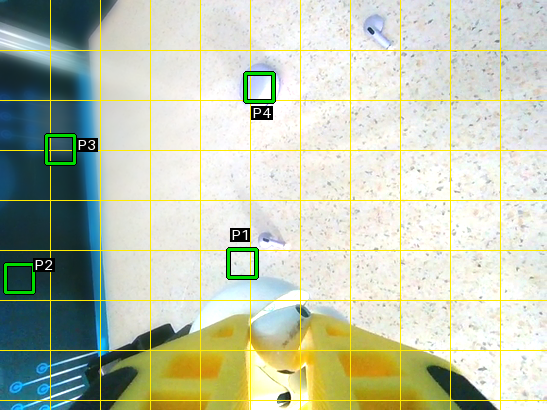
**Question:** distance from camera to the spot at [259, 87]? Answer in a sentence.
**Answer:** By my estimate, the spot at [259, 87] is 13.8 inches from the camera.

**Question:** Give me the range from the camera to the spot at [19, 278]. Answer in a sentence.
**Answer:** The spot at [19, 278] has a depth from the camera of 24.2 inches.

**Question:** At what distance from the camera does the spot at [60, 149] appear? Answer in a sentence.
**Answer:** The spot at [60, 149] is at a depth of 27.9 inches.

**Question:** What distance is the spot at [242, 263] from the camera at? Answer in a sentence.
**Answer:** Looking through the camera, the spot at [242, 263] is about 15.4 inches away.

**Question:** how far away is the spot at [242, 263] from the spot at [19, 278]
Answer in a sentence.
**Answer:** A straight line from the spot at [19, 278] to the spot at [242, 263] would be 19.6 inches long.

